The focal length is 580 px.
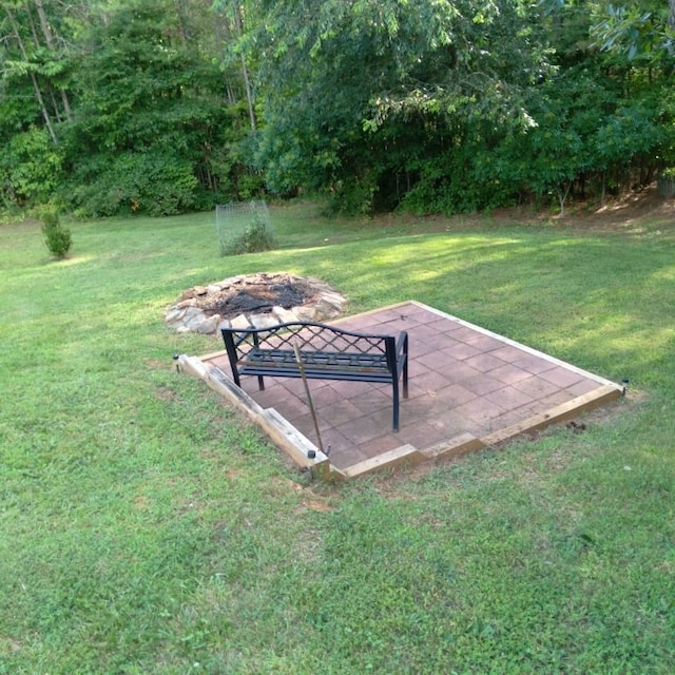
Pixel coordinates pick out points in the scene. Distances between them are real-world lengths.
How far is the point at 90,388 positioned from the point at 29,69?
16935 mm

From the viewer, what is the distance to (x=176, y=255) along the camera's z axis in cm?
1027

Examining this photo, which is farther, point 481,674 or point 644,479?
point 644,479

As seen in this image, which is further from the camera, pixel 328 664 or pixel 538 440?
pixel 538 440

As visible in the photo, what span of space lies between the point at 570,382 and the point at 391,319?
1.85 metres

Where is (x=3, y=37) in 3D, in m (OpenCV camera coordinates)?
(-9.77, -8.79, 17.11)

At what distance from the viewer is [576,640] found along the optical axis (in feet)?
6.54

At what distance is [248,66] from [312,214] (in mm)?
4181

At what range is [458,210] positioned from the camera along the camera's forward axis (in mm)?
13367

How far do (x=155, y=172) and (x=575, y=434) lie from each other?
1673 cm

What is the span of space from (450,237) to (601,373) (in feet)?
17.5

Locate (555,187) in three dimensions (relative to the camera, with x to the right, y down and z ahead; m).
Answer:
(4.40, -3.03, 11.80)

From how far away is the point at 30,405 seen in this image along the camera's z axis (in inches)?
154

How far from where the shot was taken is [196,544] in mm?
2498

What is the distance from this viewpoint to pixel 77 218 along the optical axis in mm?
17469

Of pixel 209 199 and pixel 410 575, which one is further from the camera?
pixel 209 199

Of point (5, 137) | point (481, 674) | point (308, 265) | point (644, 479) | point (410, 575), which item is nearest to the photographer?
point (481, 674)

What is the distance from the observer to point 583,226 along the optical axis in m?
11.2

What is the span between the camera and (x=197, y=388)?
4121 mm

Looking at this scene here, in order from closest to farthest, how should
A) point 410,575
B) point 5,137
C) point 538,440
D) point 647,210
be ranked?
point 410,575 → point 538,440 → point 647,210 → point 5,137

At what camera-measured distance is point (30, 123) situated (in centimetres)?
1808

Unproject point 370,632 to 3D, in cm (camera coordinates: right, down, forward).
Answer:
(12, 103, 205)

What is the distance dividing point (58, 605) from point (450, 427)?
2295 millimetres
